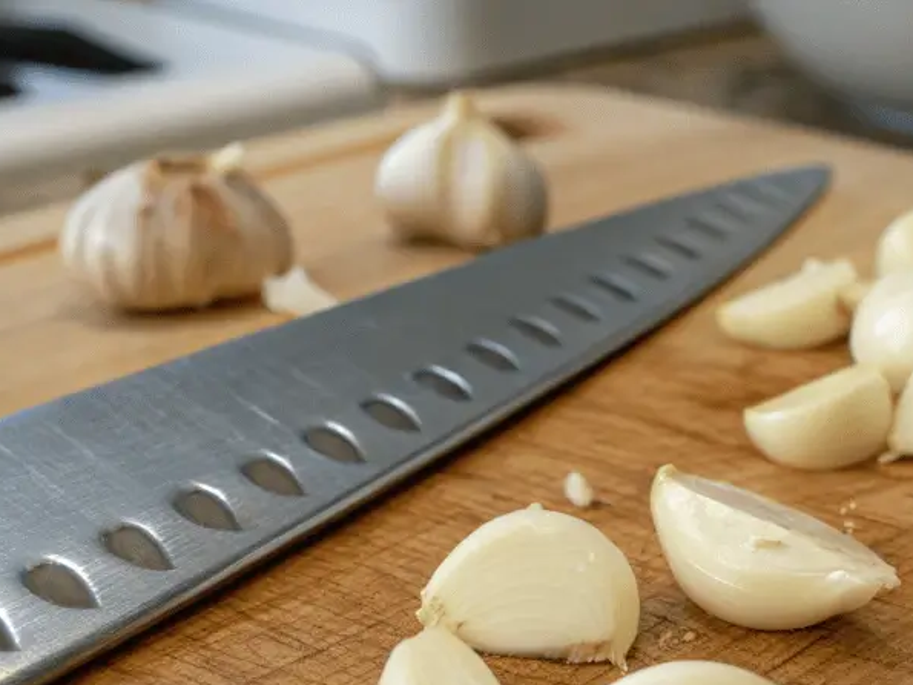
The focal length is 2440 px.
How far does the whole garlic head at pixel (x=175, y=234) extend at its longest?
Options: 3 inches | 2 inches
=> 2 inches
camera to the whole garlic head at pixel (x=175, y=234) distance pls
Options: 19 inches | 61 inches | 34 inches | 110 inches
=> 19 inches
